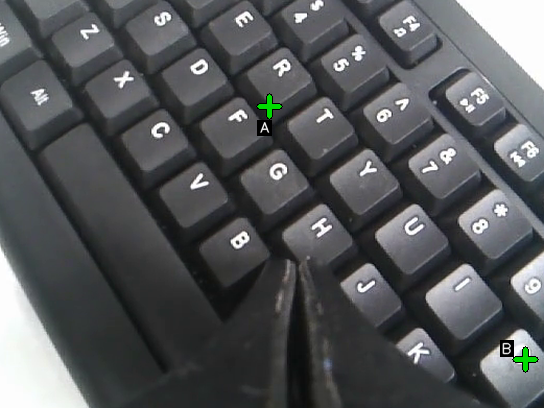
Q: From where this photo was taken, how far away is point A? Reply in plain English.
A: Close to 13.9 centimetres.
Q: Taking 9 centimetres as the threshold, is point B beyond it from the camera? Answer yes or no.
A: Yes
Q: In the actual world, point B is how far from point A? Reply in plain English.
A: That's roughly 8.8 centimetres.
